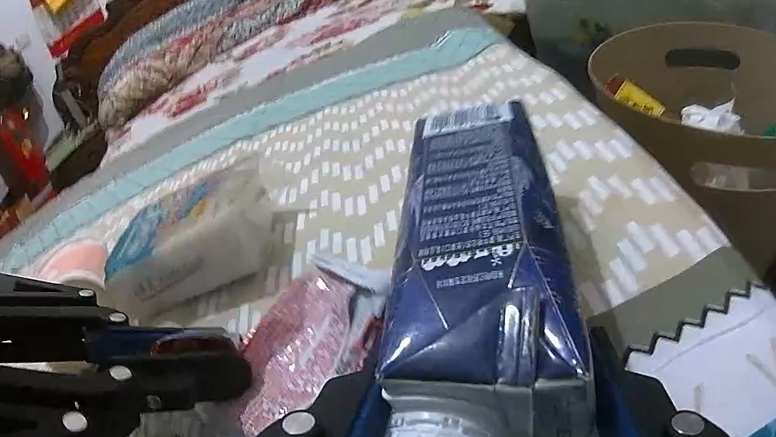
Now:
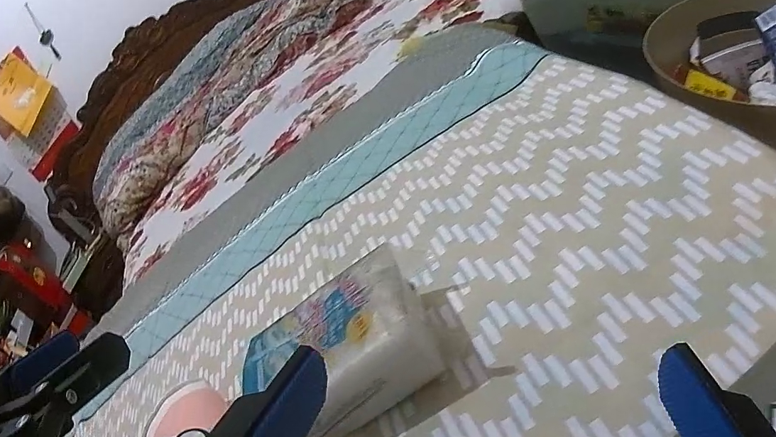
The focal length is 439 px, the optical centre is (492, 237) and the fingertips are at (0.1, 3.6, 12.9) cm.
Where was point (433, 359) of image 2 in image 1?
[250, 258]
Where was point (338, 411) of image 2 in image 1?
[166, 277]
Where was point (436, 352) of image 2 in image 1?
[257, 253]
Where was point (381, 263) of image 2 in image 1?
[246, 165]
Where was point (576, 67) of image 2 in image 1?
[514, 55]
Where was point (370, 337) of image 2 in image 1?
[202, 217]
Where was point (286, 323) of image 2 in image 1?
[165, 201]
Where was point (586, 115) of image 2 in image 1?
[496, 96]
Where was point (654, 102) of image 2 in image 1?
[557, 94]
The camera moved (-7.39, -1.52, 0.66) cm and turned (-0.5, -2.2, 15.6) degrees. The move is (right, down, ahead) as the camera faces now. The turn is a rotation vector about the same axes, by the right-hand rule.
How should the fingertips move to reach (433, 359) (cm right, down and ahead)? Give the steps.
Match in image 1: (250, 258)
Lens distortion: too large to triangulate
Estimated depth ≈ 17.5 cm
Right of the camera = (x - centre x) × depth / focal length = (433 - 492) × 17.5 / 439 = -2.4 cm
Down from the camera = (y - centre y) × depth / focal length = (359 - 237) × 17.5 / 439 = 4.9 cm
Offset = (right, down, depth) - fingertips = (-2.4, 4.9, 17.5) - (0.1, 3.6, 12.9) = (-2.5, 1.3, 4.6) cm
Between the fingers? no
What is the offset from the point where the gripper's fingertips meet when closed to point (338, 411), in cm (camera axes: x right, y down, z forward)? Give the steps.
Match in image 1: (166, 277)
Lens distortion: too large to triangulate
Estimated depth ≈ 16.5 cm
Right of the camera ≈ -6.4 cm
Down from the camera ≈ 7.3 cm
Offset = (right, down, depth) - fingertips = (-6.4, 7.3, 16.5) - (0.1, 3.6, 12.9) = (-6.5, 3.7, 3.6) cm
Between the fingers? no
